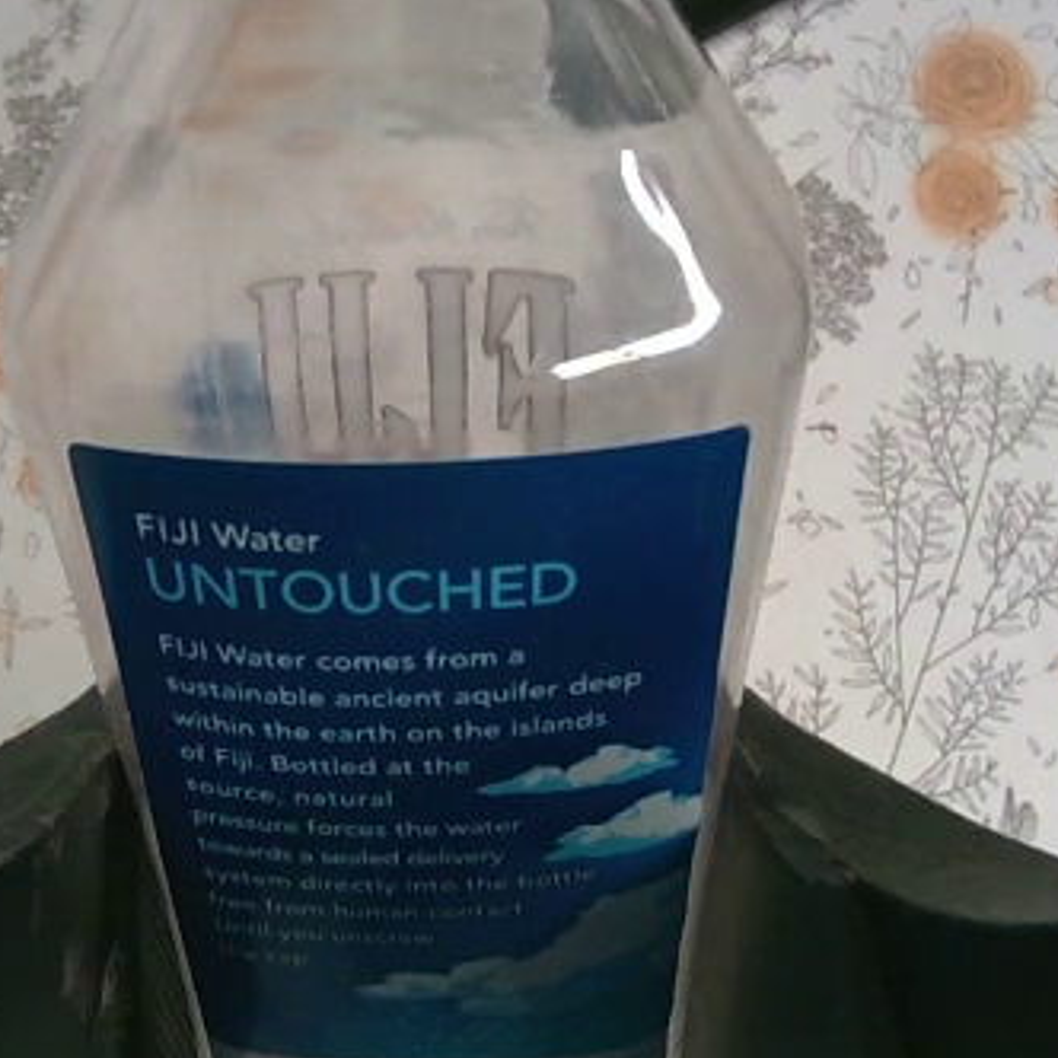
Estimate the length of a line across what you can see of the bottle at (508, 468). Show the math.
Actual span ≈ 4.7 cm
Endpoints: (39, 468), (782, 468)
Span in pixels = 782 - 39 = 743 px
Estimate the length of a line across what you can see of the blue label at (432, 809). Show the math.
Actual span ≈ 3.9 cm
Endpoints: (153, 816), (698, 803)
Span in pixels = sqrt((698 - 153)^2 + (816 - 803)^2) = 545 px
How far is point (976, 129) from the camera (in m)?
0.40
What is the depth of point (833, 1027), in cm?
6.5
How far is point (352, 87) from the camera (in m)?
0.07
